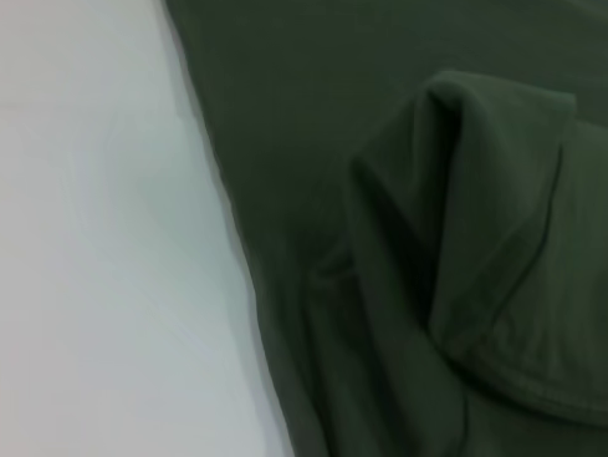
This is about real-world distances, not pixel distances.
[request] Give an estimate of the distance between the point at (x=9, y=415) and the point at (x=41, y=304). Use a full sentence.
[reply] Measured in 3D, the distance from the point at (x=9, y=415) to the point at (x=41, y=304) is 36 mm.
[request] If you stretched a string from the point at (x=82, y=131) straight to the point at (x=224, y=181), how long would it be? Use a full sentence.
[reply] distance from the point at (x=82, y=131) to the point at (x=224, y=181) is roughly 56 mm
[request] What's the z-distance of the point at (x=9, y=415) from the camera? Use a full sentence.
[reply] From the lens, the point at (x=9, y=415) is about 200 mm away.
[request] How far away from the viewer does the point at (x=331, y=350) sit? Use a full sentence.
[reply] The image puts the point at (x=331, y=350) at a depth of 231 mm.
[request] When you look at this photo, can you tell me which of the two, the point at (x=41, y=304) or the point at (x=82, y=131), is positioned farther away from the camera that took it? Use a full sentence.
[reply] Measured from the camera, the farther of the point at (x=41, y=304) and the point at (x=82, y=131) is the point at (x=82, y=131).
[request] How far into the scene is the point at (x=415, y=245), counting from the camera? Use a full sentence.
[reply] From the look of it, the point at (x=415, y=245) is 255 mm from the camera.
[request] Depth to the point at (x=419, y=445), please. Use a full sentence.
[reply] The camera is separated from the point at (x=419, y=445) by 216 mm.
